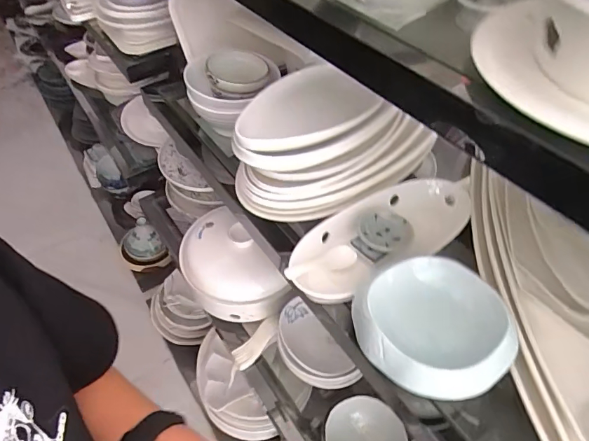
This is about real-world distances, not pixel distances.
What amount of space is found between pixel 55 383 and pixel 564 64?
45.5 centimetres

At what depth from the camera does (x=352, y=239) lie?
0.70 m

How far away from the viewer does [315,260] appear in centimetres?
66.4

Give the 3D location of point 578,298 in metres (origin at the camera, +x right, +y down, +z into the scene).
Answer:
(0.352, 0.098, 0.566)

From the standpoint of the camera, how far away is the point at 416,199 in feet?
2.49

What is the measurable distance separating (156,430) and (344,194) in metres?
0.46

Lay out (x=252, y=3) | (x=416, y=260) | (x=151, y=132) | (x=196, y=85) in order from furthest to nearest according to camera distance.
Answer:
1. (x=151, y=132)
2. (x=196, y=85)
3. (x=252, y=3)
4. (x=416, y=260)

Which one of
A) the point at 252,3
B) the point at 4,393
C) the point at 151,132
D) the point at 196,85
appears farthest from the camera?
the point at 151,132

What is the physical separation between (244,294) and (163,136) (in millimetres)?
705

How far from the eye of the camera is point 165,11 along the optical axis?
118.7cm

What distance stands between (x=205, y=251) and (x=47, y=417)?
2.475 feet

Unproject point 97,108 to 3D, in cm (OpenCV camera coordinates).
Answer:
(-86.9, -49.6, 183.7)

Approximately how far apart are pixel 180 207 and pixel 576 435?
3.167 ft

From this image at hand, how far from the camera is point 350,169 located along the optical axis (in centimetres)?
69.3

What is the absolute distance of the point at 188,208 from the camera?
116.4cm

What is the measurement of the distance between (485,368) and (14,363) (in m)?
0.47

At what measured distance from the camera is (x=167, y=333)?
1425 mm

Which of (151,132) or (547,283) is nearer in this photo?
(547,283)

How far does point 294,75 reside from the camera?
78.2cm

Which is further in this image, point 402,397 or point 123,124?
point 123,124

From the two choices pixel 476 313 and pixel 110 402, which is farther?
pixel 476 313

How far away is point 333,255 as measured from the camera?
69.4 cm

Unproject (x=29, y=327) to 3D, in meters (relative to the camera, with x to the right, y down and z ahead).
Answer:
(-0.155, 0.063, 0.242)
